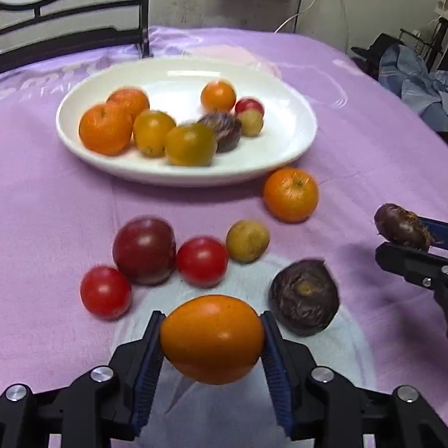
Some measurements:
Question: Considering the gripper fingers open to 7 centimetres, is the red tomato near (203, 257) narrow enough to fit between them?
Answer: Yes

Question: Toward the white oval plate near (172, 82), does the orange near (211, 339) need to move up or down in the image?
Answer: Up

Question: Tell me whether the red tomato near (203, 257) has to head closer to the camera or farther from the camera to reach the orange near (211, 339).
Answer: Closer

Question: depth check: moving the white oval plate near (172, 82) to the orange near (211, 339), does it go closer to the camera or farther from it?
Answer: Closer

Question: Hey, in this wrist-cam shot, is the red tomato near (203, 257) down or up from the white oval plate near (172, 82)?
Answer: Down

